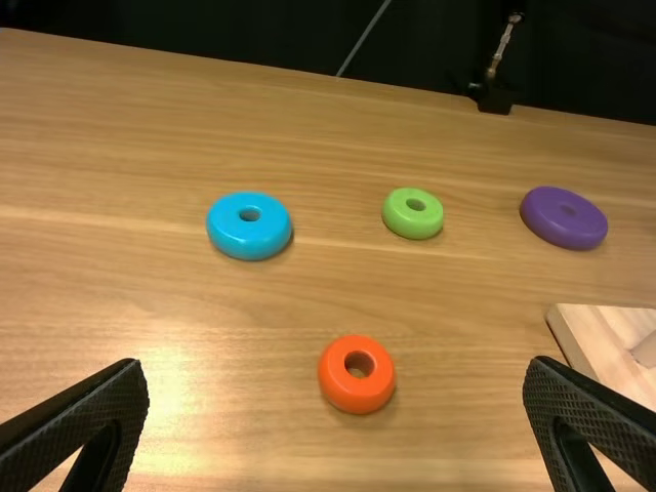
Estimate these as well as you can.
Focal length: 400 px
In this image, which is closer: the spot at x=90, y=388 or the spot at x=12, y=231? the spot at x=90, y=388
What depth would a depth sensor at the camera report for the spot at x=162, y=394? 20.8 cm
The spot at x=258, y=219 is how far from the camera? 29.1 cm
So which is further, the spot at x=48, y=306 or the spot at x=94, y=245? the spot at x=94, y=245
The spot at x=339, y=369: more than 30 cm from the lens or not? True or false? false
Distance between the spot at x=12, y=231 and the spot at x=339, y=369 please 24.3 cm
